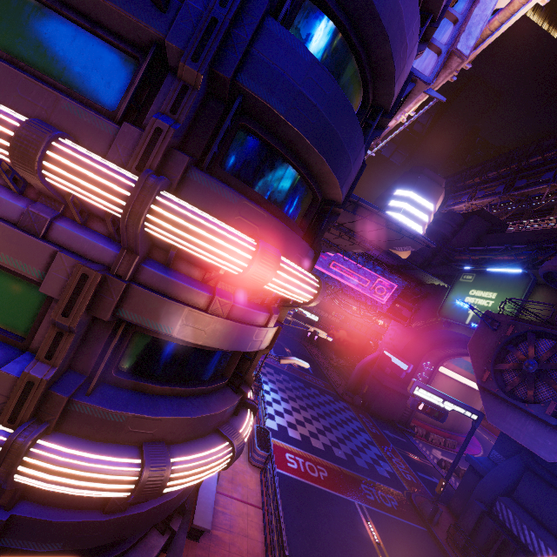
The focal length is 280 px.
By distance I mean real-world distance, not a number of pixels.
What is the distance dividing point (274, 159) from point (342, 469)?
63.8ft

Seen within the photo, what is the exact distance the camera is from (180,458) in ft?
19.1

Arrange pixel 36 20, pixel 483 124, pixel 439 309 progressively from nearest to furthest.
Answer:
pixel 36 20 → pixel 439 309 → pixel 483 124

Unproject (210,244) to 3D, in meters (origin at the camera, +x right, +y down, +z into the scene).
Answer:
(-1.16, -0.57, 4.71)

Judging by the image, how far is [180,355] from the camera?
634 cm

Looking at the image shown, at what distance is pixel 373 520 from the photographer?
48.5ft

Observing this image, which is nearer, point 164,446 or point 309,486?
point 164,446

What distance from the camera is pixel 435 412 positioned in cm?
1659

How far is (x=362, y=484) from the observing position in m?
17.4

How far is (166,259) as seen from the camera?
5.48 meters

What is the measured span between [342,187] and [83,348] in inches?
269

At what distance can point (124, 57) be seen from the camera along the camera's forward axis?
5.34 m

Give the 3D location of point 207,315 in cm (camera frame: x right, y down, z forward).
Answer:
(-142, 74, 558)

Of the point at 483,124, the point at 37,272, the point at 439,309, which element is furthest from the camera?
the point at 483,124

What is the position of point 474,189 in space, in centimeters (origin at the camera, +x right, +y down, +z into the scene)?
(3992, -1815, 5666)

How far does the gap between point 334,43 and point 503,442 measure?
24.7 meters

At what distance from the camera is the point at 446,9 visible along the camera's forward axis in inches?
322

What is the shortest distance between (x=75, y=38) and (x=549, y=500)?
81.4ft

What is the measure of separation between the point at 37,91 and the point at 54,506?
759cm

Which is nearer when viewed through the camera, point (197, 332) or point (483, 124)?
point (197, 332)

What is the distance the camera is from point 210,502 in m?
9.91

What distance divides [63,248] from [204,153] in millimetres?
3106

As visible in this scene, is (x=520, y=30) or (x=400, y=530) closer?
(x=400, y=530)
